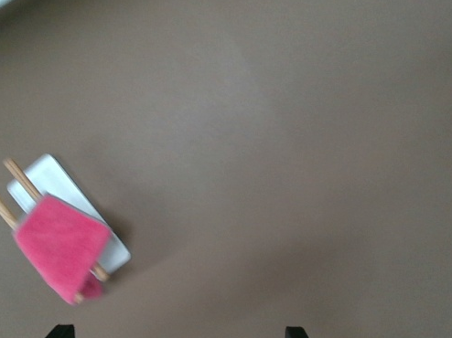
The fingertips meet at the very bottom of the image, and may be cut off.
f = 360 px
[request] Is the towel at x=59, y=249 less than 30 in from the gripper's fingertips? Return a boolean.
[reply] true
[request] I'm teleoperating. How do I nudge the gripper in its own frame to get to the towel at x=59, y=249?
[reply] 8.2 in left, then 1.9 in down, then 14.4 in forward
